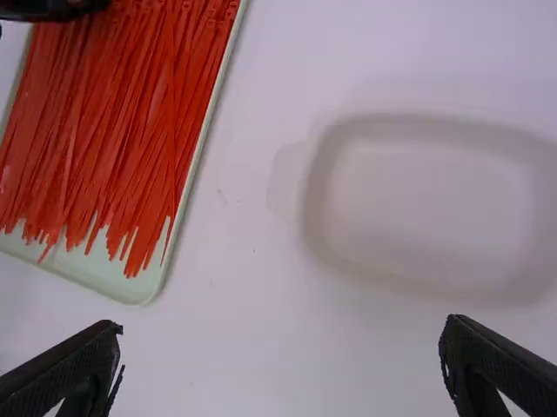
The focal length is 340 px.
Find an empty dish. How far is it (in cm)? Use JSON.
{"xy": [417, 209], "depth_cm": 27.6}
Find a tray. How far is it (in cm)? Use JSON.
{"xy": [130, 281], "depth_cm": 34.0}
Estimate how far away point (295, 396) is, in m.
0.288
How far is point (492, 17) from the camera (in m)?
0.278
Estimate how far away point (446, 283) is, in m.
0.264
